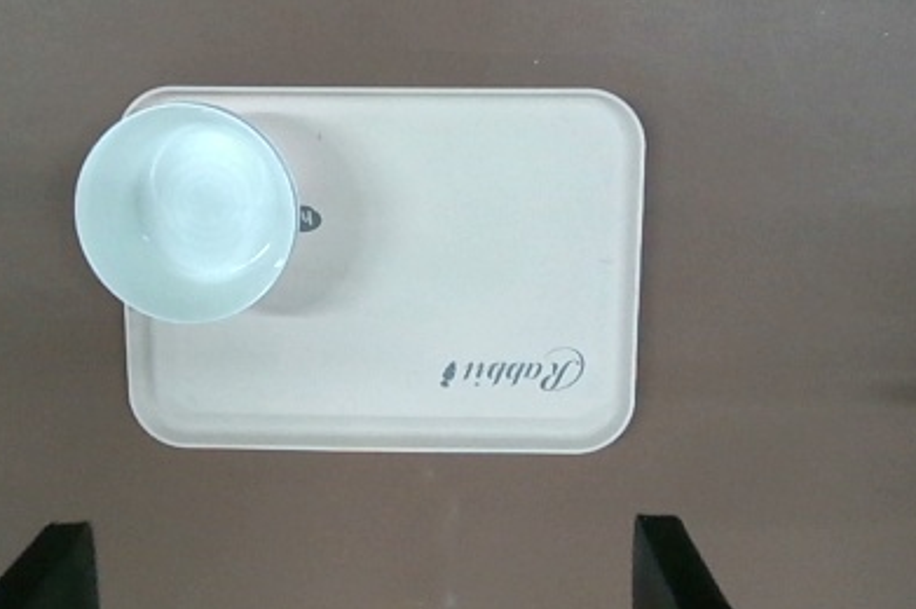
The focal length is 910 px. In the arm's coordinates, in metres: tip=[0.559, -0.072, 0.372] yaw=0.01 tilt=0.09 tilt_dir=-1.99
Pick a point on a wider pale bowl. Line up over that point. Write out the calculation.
Wider pale bowl: pixel (188, 204)
Spot straight below the gripper: (432, 191)
Error right in the picture ~ -0.140 m
Error up in the picture ~ -0.004 m
Picture right, in the arm's axes = (cos(yaw), sin(yaw)) = (cos(0.01), sin(0.01)) = (1.000, 0.010)
Picture up, in the arm's axes = (-sin(yaw), cos(yaw)) = (-0.010, 1.000)
Move = error right * picture right + error up * picture up = -0.140 * (1.000, 0.010) + (-0.004) * (-0.010, 1.000) = (-0.140, -0.005) m
Goal = tip + move = (0.559, -0.072) + (-0.140, -0.005) = (0.419, -0.077) m
Length of the move = sqrt((-0.140)**2 + (-0.005)**2) = 0.140 m
Lined up to begin with (within 0.02 m)? 0.140 >= 0.02, so no
